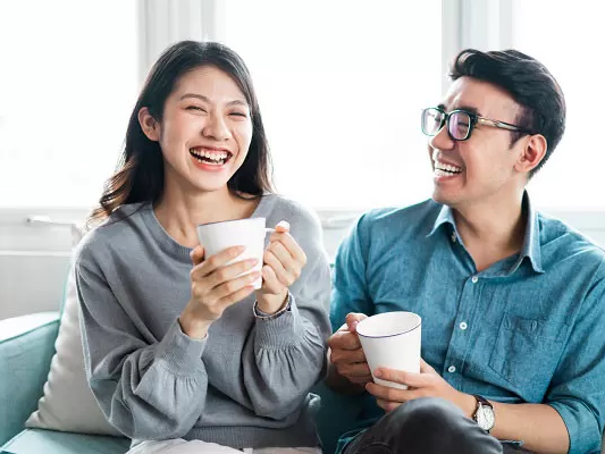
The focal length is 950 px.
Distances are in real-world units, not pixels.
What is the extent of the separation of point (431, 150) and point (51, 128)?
1389 millimetres

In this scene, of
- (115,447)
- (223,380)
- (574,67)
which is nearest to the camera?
(223,380)

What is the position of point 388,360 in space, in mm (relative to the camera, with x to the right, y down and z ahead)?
(110, 169, 1203)

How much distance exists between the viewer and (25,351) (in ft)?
5.93

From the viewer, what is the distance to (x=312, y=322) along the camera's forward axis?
4.74ft

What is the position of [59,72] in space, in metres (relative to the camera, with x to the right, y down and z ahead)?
(-0.65, -0.42, 2.58)

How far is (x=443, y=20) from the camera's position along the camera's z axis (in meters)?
2.29

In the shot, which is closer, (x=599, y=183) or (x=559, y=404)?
(x=559, y=404)

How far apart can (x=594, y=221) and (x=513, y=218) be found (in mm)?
703

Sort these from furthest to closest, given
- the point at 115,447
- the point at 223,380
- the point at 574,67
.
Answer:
1. the point at 574,67
2. the point at 115,447
3. the point at 223,380

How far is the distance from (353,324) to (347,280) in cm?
29

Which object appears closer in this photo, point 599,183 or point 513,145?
point 513,145

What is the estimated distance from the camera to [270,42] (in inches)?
96.1

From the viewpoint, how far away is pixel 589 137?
2182 mm

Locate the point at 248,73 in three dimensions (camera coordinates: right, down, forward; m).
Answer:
(-0.08, -0.24, 1.47)

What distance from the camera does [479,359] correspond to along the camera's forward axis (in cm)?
146

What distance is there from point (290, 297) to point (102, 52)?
143 cm

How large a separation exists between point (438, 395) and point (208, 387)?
35 cm

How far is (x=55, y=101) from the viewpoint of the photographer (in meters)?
2.58

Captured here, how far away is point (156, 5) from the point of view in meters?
2.46

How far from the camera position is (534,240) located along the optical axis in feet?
4.87

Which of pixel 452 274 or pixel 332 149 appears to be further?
pixel 332 149

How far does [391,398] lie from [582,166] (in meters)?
1.14
